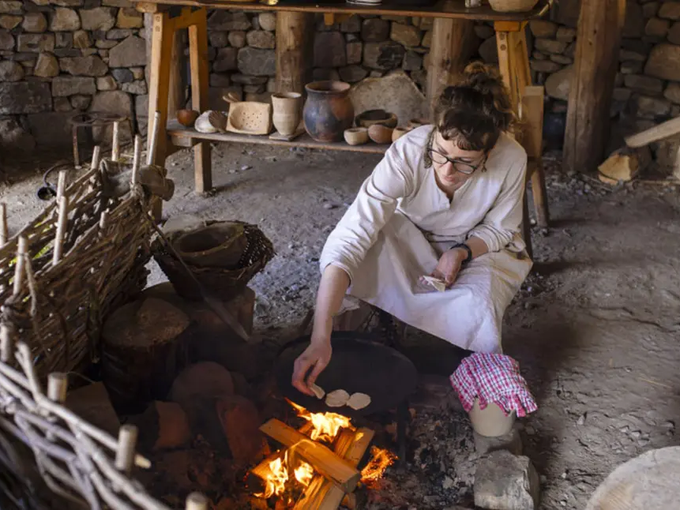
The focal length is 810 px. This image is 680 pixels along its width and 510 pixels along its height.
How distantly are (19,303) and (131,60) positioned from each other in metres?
4.73

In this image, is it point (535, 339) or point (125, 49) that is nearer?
point (535, 339)

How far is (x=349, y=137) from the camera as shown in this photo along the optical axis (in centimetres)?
469

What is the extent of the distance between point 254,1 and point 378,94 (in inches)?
94.1

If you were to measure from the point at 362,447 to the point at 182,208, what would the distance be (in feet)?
9.92

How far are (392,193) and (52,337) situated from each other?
4.68 feet

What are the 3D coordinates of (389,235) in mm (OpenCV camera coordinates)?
(204, -80, 3347)

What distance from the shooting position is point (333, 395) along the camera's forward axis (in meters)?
2.82

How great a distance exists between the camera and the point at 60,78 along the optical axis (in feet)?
21.3

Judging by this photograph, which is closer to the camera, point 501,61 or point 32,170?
point 501,61

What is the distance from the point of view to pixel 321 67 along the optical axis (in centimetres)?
679

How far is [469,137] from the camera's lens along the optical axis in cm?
295

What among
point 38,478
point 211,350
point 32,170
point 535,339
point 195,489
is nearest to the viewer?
point 38,478

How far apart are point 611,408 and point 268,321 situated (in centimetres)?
160

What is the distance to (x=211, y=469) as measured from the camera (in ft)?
8.92

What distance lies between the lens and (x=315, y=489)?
2657 mm

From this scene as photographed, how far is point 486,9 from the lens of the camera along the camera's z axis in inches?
170

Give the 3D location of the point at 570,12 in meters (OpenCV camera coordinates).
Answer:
(1.77, -1.86, 6.28)

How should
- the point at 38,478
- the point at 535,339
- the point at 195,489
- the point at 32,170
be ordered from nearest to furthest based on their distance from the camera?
the point at 38,478 < the point at 195,489 < the point at 535,339 < the point at 32,170

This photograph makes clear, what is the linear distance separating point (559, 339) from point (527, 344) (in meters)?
0.17

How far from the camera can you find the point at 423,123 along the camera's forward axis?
451 centimetres

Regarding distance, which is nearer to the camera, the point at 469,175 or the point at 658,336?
the point at 469,175

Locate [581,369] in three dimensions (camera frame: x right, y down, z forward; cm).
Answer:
(108, 51, 365)
